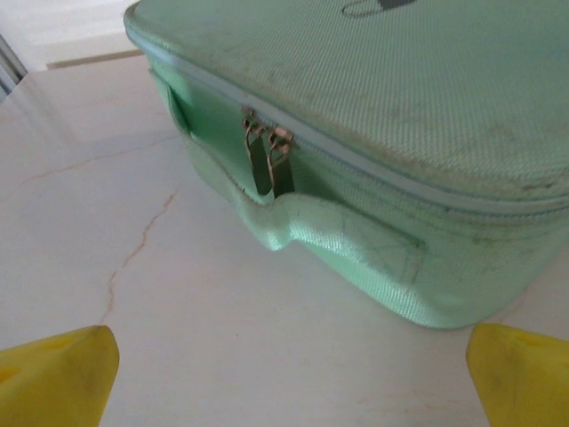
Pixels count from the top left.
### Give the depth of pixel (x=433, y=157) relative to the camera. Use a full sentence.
Pixel (x=433, y=157) lies at roughly 9.4 cm from the camera.

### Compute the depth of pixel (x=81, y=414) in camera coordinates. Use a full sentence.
Relative to the camera, pixel (x=81, y=414) sits at a depth of 8.0 cm.

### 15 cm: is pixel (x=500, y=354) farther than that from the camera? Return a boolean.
false

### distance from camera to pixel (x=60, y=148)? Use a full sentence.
Pixel (x=60, y=148) has a depth from the camera of 28.4 cm.

